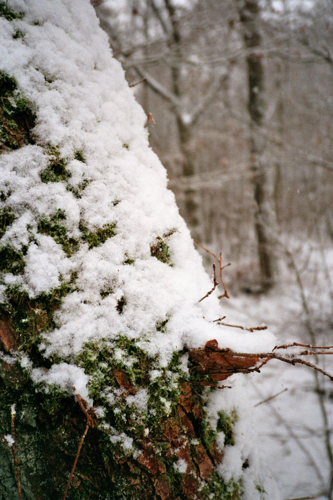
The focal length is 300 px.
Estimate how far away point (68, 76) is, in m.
0.230
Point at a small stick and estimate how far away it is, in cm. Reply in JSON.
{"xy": [220, 268], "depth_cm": 27.2}
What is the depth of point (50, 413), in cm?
19.5
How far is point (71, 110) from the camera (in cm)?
22.8
